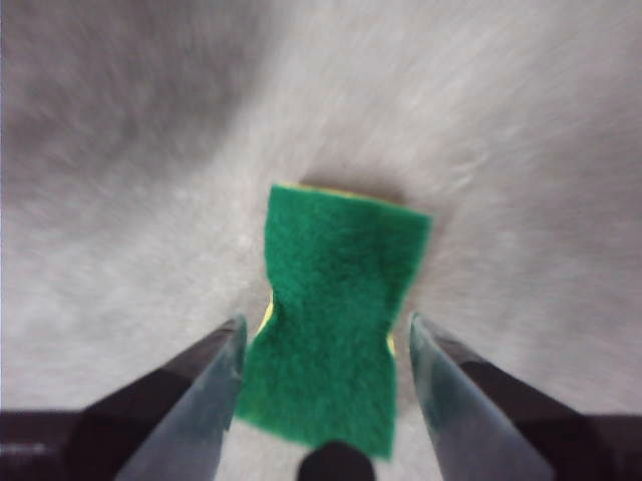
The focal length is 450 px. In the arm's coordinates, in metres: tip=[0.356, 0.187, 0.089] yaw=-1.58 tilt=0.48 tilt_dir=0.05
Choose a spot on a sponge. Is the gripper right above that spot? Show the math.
Sponge: pixel (344, 253)
Spot straight below the gripper: (331, 317)
Offset right in the picture ≈ 0.005 m
Offset up in the picture ≈ 0.025 m
Picture right, in the arm's axes = (cos(yaw), sin(yaw)) = (cos(-1.58), sin(-1.58)) = (-0.009, -1.000)
Picture up, in the arm's axes = (-sin(yaw), cos(yaw)) = (1.000, -0.009)
Move = offset right · picture right + offset up · picture up = 0.005 · (-0.009, -1.000) + 0.025 · (1.000, -0.009) = (0.025, -0.005) m
Target = tip + move = (0.356, 0.187) + (0.025, -0.005) = (0.381, 0.182) m
Distance to move = √(0.025² + (-0.005)²) = 0.025 m
Lined up (within 0.02 m)? 0.025 ≥ 0.02, so no
